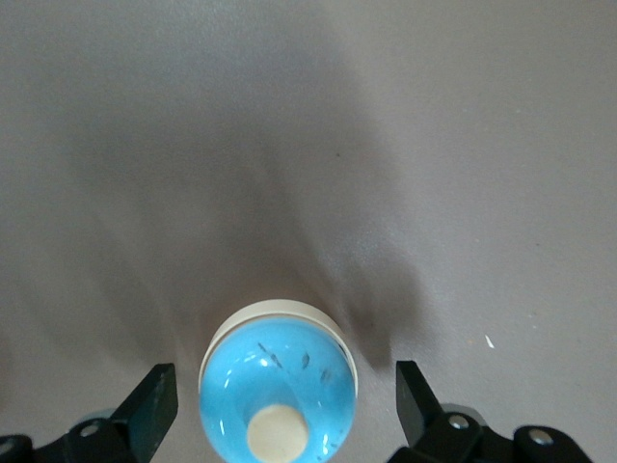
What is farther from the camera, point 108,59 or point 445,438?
point 108,59

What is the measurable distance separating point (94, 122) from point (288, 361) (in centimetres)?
11.8

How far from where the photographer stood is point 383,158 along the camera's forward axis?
15.2 cm

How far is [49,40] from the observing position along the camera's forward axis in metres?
0.142

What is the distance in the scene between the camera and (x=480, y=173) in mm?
154

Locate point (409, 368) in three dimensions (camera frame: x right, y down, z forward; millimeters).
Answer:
(37, 51, 139)

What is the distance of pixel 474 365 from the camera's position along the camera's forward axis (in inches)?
6.39

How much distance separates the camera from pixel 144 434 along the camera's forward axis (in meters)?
0.120

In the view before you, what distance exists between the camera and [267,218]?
152 millimetres

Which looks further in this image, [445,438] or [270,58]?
[270,58]

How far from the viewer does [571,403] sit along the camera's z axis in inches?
6.53

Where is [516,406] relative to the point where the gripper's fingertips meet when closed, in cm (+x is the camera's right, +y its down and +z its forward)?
(10.3, 1.8, 0.1)

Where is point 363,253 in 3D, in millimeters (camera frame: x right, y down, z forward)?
(22, 8, 155)

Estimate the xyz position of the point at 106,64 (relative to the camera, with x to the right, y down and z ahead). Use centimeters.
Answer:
(-7.9, -6.6, 14.3)

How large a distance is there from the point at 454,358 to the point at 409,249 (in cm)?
5.3

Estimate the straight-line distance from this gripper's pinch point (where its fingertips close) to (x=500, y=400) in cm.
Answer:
9.7

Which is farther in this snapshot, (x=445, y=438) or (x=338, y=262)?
(x=338, y=262)

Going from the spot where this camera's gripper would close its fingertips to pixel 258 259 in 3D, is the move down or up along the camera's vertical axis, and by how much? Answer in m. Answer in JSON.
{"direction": "up", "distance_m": 0.049}

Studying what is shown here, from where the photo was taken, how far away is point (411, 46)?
0.483 ft

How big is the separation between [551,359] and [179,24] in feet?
0.687

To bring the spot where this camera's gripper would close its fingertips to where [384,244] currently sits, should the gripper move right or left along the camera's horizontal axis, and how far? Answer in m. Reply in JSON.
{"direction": "right", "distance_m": 0.041}

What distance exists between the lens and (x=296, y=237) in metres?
0.154

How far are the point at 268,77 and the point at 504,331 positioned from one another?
0.146m

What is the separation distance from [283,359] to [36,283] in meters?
0.109
